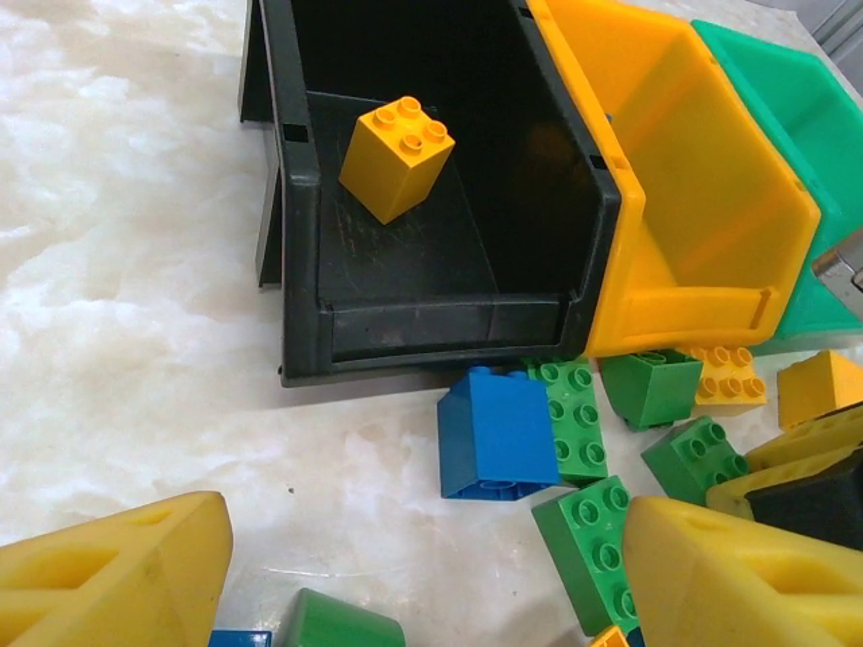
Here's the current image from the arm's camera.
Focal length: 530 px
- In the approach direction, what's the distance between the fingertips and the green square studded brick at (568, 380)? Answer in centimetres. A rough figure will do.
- 12 cm
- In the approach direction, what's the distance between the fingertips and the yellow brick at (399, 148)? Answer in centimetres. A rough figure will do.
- 16 cm
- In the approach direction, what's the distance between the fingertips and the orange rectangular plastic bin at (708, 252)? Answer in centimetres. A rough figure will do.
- 20 cm
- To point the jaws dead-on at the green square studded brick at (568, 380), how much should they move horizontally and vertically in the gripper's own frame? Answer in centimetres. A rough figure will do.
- Right 6 cm and down 4 cm
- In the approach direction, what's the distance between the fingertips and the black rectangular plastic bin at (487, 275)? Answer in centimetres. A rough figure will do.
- 17 cm
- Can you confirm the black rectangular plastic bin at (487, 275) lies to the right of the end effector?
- Yes
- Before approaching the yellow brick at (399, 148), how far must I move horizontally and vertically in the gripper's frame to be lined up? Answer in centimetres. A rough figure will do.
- Left 1 cm and up 4 cm
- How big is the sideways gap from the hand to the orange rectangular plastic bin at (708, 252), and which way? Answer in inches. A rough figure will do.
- Right 6 in
